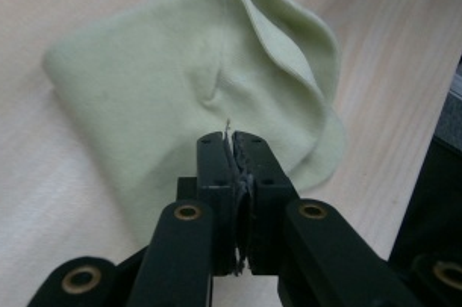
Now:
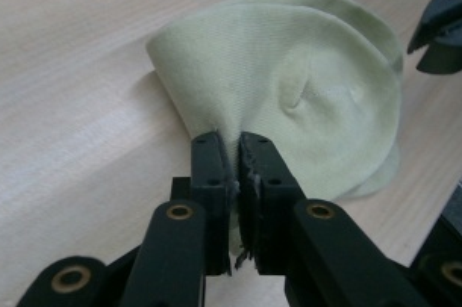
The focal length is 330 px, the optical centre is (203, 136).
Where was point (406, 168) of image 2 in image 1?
[380, 123]
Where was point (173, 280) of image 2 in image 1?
on the gripper
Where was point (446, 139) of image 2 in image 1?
[416, 81]
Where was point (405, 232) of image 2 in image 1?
[391, 188]
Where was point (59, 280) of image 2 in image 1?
on the gripper
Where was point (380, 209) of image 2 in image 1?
[362, 172]
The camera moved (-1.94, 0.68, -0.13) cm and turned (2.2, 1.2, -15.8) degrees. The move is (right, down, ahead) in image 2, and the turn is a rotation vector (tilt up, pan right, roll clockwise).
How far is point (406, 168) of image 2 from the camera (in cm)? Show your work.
Match in image 1: (380, 123)
Lens distortion: small
Without the rotation = (380, 123) rotated by (-2.2, -1.2, 15.8) degrees = (367, 183)
Parallax in x = 367 - 406 = -39 px
Pixels from centre = 367 - 203 = 164 px
Depth = (focal length × move right - pixels from centre × move ahead) / parallax = (330 × (-1.94) - 164 × (-0.13)) / (-39) = (-640.2 - (-21.32)) / (-39) = -618.88 / (-39) = 15.9 cm
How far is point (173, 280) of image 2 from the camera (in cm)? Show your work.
Match in image 1: it moves with the camera, so can't triangulate
Depth by eye ≈ 5.2 cm
